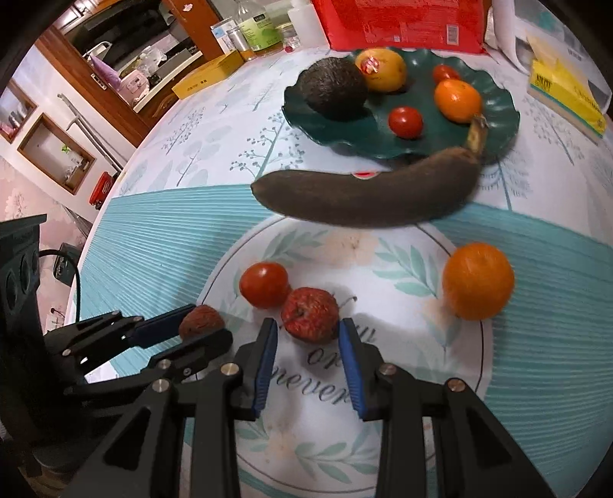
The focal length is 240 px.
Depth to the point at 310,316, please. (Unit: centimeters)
11.1 centimeters
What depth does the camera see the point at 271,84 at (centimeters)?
28.1 centimeters
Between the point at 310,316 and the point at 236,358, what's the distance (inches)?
1.6 inches
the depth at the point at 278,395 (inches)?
4.9 inches
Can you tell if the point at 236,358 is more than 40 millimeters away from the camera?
Yes
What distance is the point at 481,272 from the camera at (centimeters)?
8.4 centimeters
